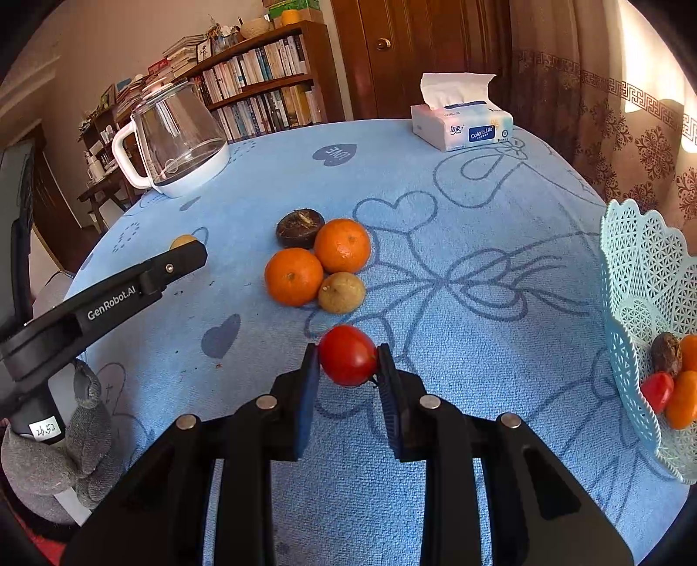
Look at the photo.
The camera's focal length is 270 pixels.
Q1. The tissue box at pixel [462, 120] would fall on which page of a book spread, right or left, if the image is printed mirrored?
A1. left

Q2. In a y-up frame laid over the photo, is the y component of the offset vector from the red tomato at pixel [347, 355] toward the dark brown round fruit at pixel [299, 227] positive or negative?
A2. positive

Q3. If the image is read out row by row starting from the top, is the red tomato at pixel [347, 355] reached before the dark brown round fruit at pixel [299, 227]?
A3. no

